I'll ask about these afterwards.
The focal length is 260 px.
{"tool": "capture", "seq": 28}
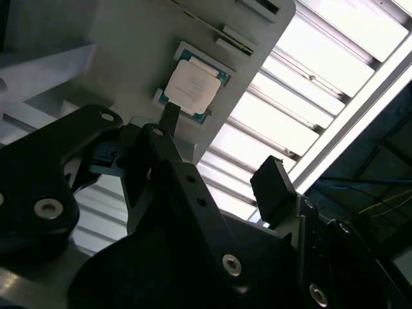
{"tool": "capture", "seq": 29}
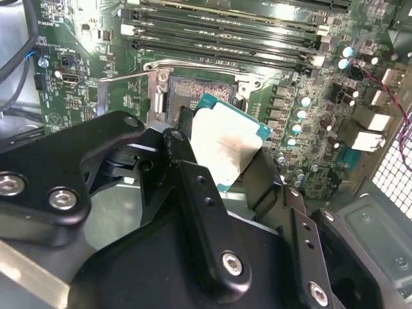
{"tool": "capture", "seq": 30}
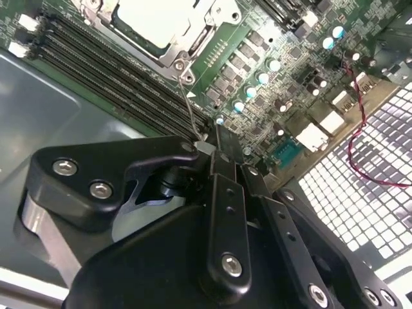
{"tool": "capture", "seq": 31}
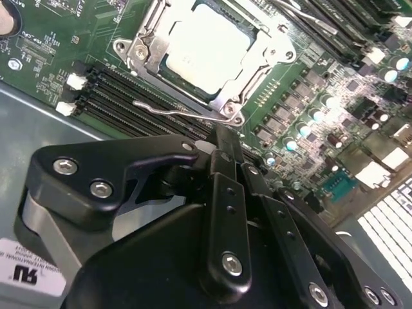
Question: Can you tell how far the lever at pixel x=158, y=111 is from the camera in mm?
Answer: 185

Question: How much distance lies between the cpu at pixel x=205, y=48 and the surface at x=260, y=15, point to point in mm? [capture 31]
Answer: 39

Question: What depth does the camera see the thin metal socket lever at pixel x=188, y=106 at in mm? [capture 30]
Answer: 213

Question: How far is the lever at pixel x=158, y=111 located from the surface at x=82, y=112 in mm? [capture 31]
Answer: 53

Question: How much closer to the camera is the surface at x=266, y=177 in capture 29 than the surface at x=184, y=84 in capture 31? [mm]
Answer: 42

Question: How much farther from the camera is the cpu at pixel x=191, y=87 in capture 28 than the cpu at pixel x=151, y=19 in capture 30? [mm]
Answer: 60

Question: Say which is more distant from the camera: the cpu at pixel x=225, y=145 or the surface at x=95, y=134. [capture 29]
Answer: cpu at pixel x=225, y=145

